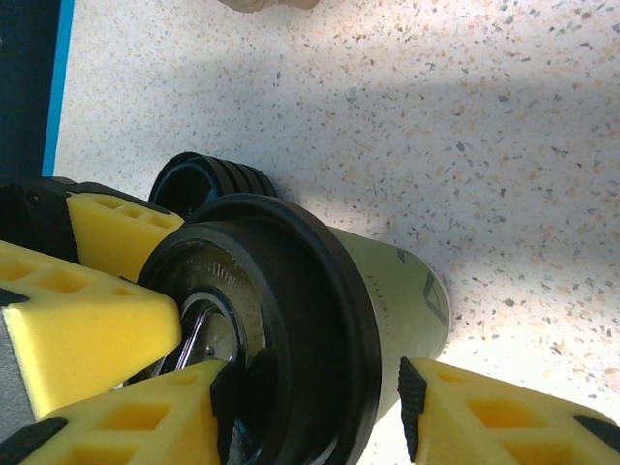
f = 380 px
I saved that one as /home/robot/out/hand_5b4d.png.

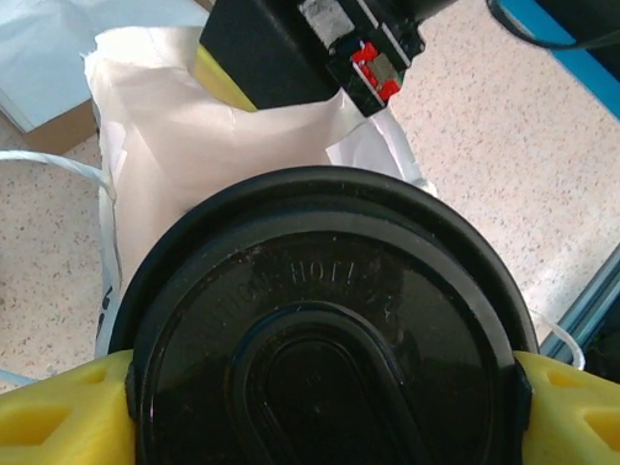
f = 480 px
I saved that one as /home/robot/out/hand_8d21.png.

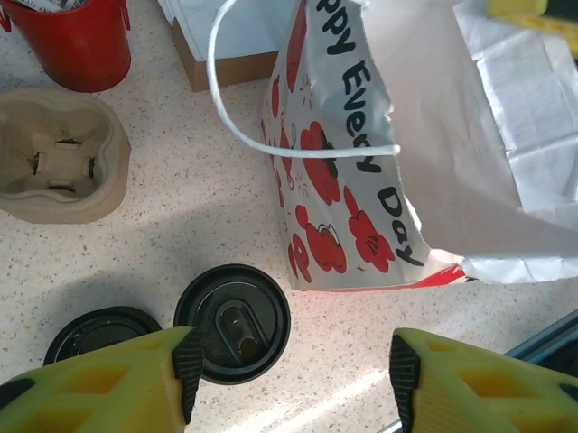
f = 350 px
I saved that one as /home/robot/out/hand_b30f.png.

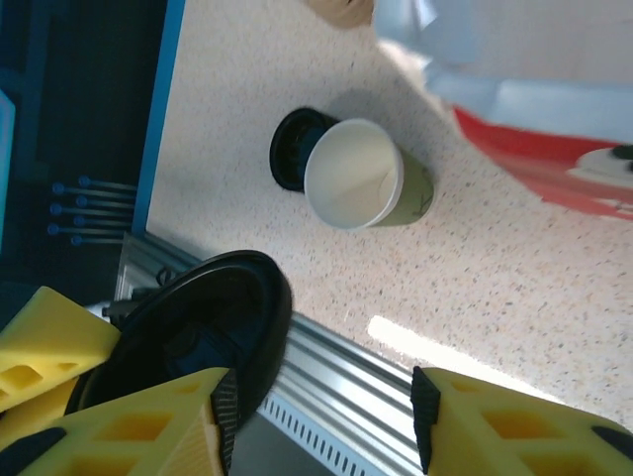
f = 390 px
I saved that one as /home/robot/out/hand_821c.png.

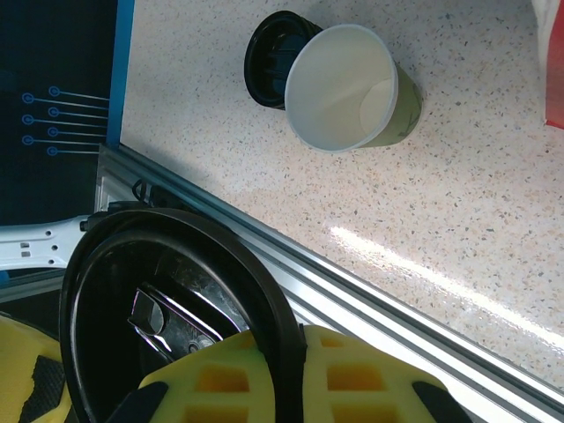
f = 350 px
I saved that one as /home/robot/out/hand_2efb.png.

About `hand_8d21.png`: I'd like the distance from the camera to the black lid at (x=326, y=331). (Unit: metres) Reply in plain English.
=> Its depth is about 0.087 m.
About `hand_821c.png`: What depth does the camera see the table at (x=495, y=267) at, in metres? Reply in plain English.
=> The camera is 0.336 m from the table at (x=495, y=267).
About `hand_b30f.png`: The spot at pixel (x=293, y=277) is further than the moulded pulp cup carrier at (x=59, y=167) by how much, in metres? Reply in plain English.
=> That's about 0.067 m.
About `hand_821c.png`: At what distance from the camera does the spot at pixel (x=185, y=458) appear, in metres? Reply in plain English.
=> It's about 0.063 m away.
